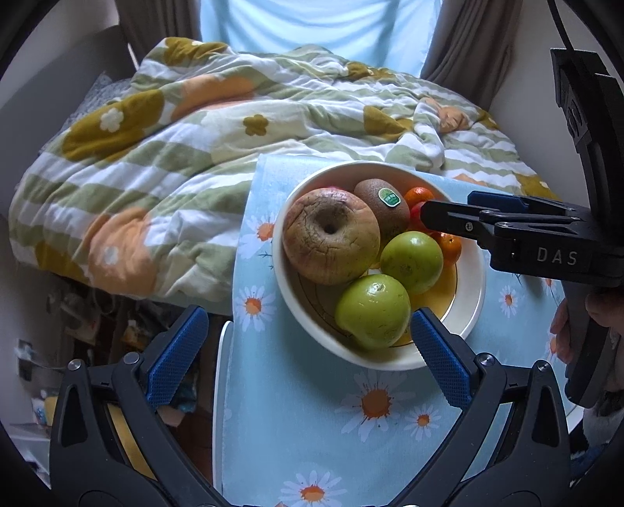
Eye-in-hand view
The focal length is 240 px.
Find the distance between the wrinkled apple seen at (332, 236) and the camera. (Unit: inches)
The depth is 6.2in.
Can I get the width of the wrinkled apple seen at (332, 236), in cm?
I'd estimate 6.7cm.
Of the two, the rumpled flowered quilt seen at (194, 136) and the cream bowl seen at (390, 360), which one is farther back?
The farther one is the rumpled flowered quilt.
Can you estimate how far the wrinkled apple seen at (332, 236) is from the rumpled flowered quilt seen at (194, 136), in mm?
roughly 507mm
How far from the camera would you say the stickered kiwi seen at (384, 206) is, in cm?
It's 20.0cm away.
